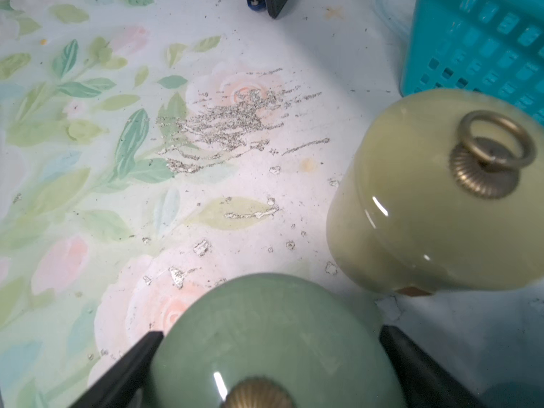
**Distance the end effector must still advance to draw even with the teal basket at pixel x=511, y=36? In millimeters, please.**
92 millimeters

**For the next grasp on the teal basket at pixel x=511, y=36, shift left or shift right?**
right

